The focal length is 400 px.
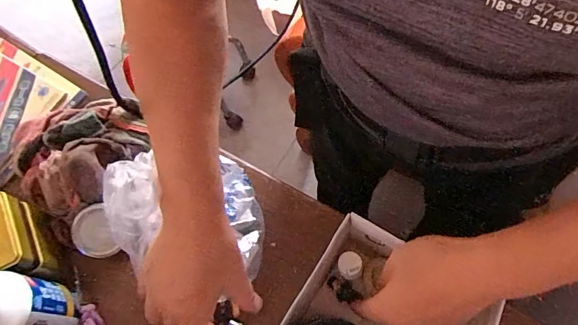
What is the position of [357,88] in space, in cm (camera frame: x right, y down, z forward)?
(5.8, -6.1, 33.3)

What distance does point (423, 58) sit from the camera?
0.248 meters

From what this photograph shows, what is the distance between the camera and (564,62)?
195 mm

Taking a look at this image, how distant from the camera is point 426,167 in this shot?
795 mm

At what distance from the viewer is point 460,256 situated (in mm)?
303

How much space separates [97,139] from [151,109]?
0.195m

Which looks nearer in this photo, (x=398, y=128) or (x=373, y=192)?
(x=398, y=128)

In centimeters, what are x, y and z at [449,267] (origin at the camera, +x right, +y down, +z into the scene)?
(12.5, 8.1, 30.6)

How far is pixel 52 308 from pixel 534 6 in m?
0.484

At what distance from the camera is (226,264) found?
0.391 meters

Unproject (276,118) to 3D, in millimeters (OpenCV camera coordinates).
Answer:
(-39, -148, 1359)

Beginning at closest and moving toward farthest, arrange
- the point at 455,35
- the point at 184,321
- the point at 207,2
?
the point at 455,35 < the point at 207,2 < the point at 184,321

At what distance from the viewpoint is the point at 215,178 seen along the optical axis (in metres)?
0.374

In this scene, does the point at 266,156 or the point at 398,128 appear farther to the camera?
the point at 266,156

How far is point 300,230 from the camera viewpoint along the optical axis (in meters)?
0.499

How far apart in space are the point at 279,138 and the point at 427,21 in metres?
1.156

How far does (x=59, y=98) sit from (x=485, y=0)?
59.1 centimetres

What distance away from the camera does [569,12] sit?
0.169 m

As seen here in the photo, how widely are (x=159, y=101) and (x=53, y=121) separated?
269 millimetres

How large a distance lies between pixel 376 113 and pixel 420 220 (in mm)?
493

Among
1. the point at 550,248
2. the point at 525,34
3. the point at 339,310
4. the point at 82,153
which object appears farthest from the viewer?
the point at 82,153

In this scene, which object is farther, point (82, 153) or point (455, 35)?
point (82, 153)

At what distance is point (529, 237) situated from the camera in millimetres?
276
